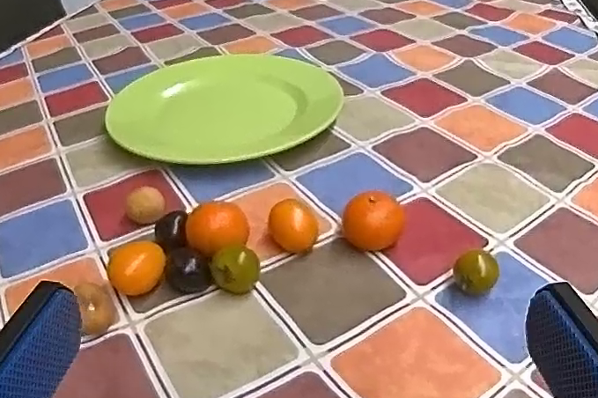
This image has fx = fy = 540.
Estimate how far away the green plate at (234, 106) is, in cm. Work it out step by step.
Physical span: about 21.7 cm
Edge pixels: (105, 126), (341, 92)
Span in pixels = sqrt((341 - 105)^2 + (126 - 92)^2) = 238 px
Distance from the camera = focal length * physical span / span in pixels = 540 * 21.7 / 238 = 49.2 cm
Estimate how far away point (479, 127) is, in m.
0.479
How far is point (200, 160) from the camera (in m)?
0.406
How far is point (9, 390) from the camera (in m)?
0.076
